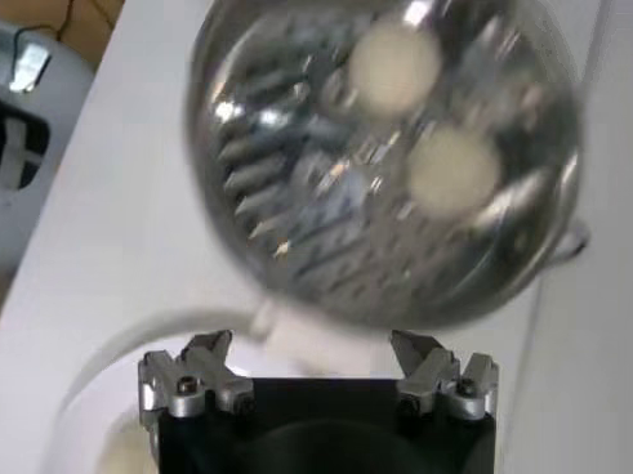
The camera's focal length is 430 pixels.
How far into the scene is the steamer @ 301,193, counting from the camera? Measure in cm. 35.2 centimeters
How far is the surface at 123,338 from me, looking through this camera? Measure in cm. 45.0 centimeters
I'd like the distance from the camera to the surface at 74,445. Measure in cm. 41.4 centimeters
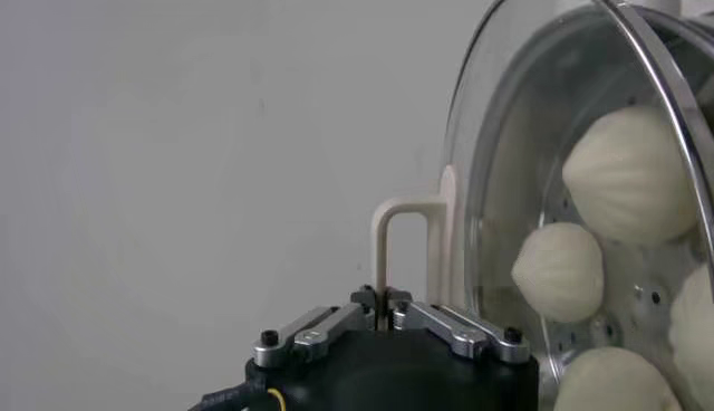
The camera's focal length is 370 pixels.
How far into the scene is the surface at 142,269, counting from the camera? Measure in cm. 55.3 centimeters
How far is the surface at 358,106 from me, looking through this camera? Measure in cm. 51.1 centimeters
I'd like the distance from the camera to the surface at 288,268. Measure in cm. 53.8 centimeters
